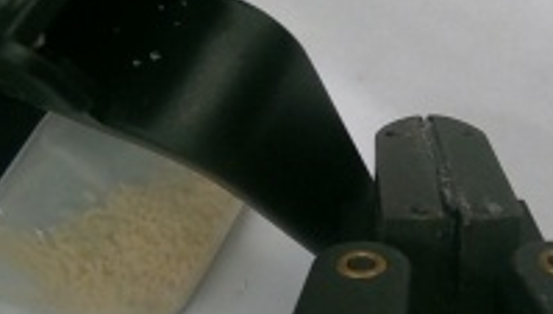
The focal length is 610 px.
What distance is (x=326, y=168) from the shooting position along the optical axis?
3.25 inches

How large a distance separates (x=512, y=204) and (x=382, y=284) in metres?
0.022

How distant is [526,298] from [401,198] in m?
0.022

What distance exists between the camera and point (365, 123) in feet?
0.458

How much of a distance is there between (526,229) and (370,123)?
0.217 feet

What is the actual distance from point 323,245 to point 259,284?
0.048 metres

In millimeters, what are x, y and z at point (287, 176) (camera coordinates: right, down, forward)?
(2, 2, 77)

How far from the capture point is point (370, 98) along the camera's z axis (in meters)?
0.142

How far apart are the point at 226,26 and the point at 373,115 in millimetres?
77

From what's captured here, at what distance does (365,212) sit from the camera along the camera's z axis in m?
0.088

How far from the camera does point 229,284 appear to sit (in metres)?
0.133

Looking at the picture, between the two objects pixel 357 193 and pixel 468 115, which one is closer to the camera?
pixel 357 193

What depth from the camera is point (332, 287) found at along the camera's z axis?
66mm

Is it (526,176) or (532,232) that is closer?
(532,232)

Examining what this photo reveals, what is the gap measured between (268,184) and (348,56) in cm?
8.1

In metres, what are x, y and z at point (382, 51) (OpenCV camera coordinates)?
(0.026, -0.026, 0.146)

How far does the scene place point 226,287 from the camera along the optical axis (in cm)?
13.3

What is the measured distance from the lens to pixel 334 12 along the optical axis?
0.155 m

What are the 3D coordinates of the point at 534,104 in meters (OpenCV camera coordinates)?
(0.059, -0.012, 0.130)

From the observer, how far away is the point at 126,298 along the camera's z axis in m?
0.102
